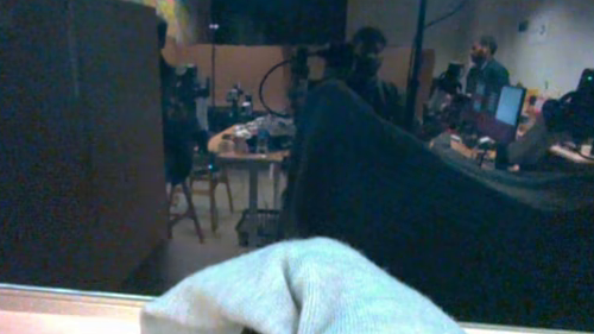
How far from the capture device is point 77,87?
515 millimetres

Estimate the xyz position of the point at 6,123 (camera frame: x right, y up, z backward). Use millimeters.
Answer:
(-370, 56, -496)

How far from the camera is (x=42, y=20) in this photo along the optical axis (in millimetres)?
490

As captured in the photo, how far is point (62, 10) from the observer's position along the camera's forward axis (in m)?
0.494

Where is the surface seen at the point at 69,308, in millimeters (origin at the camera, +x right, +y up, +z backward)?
(-232, -144, -405)

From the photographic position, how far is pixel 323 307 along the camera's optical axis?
0.241 feet

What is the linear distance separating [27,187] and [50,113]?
0.332 ft

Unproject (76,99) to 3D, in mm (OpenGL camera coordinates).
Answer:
(-294, 91, -517)

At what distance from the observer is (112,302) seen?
40.8 cm

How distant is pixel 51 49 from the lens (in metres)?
0.500

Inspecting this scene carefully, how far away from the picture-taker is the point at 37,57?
1.629ft

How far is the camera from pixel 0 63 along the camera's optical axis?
484 millimetres

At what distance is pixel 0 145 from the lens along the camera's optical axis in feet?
1.630
